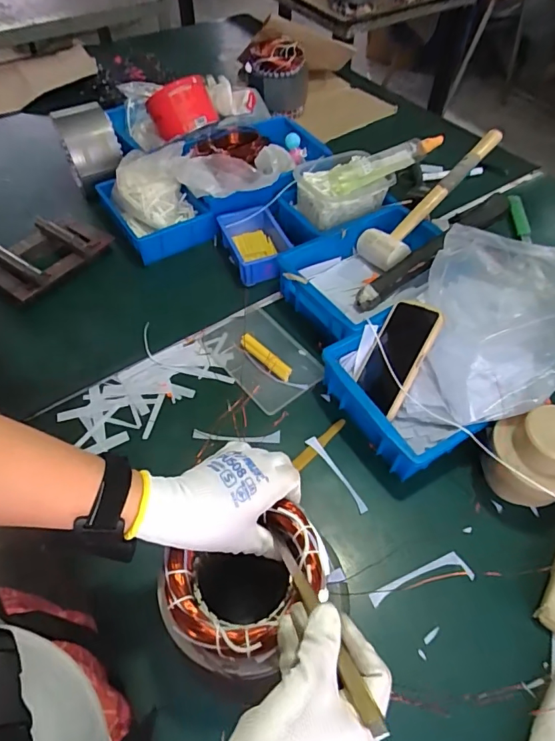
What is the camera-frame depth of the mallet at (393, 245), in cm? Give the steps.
Edge pixels: (357, 254), (503, 136)
Actual span across the view: about 31.8 cm
Span in the image = sqrt((503 - 357)^2 + (254 - 136)^2) = 188 px
Focal length: about 470 px
Distance = focal length * actual span / span in the image = 470 * 31.8 / 188 = 79.5 cm
